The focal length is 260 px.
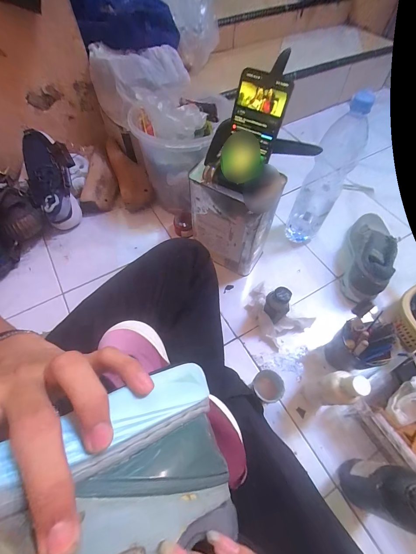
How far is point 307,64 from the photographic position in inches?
34.80

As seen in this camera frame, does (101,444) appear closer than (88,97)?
Yes

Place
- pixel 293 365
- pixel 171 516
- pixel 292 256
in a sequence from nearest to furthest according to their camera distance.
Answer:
pixel 171 516, pixel 293 365, pixel 292 256

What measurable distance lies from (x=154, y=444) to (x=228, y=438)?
0.781 feet

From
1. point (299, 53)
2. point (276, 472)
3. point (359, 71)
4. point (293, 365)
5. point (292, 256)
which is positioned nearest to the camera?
point (276, 472)

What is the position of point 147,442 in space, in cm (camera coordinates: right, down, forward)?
(-3.4, 9.3, 14.4)

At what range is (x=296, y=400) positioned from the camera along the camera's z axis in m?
0.498

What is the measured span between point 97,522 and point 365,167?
41.32 inches

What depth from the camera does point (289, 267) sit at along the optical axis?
2.172ft

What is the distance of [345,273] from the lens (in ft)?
2.067

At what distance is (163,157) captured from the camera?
0.587 metres

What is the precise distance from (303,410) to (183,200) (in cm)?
56.8

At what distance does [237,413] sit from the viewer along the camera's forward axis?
396 mm

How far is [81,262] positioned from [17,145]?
1.310ft

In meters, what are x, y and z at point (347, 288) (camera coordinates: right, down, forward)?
(0.331, 0.026, 0.607)

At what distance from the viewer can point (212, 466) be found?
15.8cm

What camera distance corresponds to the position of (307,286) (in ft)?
2.073

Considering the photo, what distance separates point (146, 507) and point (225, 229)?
457mm

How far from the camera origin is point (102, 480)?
0.414ft

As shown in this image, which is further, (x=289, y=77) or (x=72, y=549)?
(x=289, y=77)

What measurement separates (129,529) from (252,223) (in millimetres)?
439

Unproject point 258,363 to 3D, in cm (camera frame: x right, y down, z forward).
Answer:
(10.7, 18.2, 53.9)

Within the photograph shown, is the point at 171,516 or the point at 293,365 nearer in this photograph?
the point at 171,516
